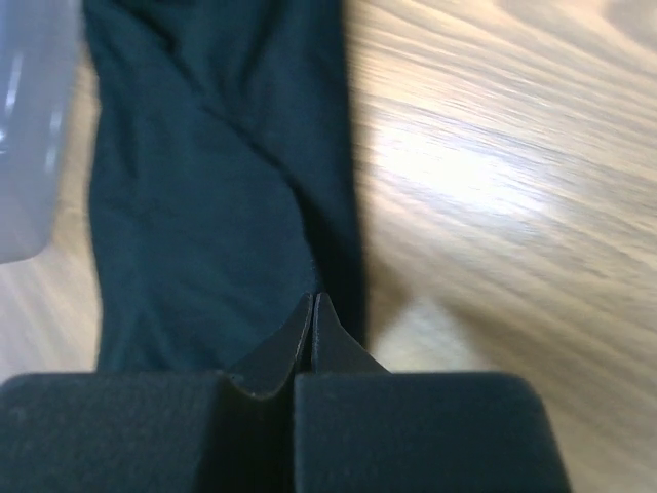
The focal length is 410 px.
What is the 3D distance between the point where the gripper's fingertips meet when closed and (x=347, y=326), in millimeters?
43

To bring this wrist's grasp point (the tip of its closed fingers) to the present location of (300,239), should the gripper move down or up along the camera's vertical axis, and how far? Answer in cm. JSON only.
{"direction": "up", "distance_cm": 2.4}

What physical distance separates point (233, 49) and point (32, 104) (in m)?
0.260

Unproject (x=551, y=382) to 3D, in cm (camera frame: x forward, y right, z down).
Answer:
(14.1, 7.8, 4.7)

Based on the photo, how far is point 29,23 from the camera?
332 mm

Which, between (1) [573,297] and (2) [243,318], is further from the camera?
(2) [243,318]

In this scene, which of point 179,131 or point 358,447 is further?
point 179,131

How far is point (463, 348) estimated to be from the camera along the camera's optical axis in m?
0.160

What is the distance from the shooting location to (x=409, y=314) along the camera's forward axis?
17.4cm

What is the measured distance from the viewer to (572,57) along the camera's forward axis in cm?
13.1

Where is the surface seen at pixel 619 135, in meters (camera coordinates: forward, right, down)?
(0.125, 0.090, -0.036)

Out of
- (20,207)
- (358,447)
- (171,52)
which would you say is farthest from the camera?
(20,207)

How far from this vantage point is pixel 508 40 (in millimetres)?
143

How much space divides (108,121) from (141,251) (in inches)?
4.12

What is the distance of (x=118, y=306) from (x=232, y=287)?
0.143 metres

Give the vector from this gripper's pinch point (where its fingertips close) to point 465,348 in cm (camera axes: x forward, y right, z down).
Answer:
(1.1, 5.9, 2.0)

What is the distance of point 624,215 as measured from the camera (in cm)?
12.6

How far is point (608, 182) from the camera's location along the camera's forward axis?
12.8cm

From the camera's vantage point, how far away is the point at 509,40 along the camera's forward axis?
14.3 centimetres

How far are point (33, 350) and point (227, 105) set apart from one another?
45.7cm

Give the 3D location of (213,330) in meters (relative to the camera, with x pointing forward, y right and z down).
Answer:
(0.252, -0.073, 0.050)

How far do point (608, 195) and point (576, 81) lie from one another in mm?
39

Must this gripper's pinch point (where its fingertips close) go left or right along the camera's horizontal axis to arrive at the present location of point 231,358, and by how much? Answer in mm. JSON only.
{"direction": "left", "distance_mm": 54}

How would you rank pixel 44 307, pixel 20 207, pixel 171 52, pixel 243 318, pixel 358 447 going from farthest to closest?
1. pixel 44 307
2. pixel 20 207
3. pixel 171 52
4. pixel 243 318
5. pixel 358 447

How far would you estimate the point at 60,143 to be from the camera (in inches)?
15.40

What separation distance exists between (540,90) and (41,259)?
1.687 feet

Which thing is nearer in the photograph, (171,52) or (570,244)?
(570,244)
